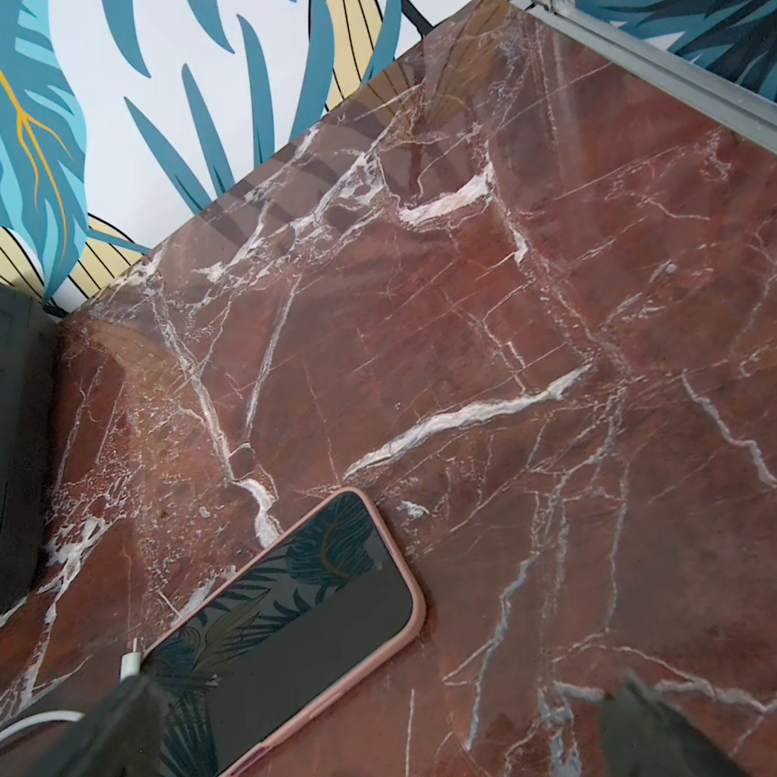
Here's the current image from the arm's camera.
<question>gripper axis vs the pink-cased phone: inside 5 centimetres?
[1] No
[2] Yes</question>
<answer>[1]</answer>
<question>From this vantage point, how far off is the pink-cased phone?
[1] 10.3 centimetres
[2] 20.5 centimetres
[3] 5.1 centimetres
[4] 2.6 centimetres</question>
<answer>[2]</answer>
